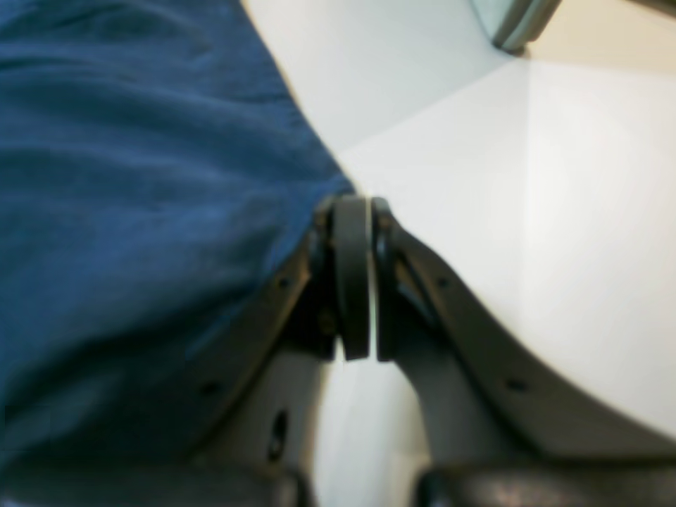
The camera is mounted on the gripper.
* **the t-shirt near (91, 175) observed depth (millimeters):** 144
* **the spot at pixel (405, 434) distance to camera (millimeters):** 132
* **farther item, the spot at pixel (195, 247) vs the spot at pixel (469, 249):** spot at pixel (469, 249)
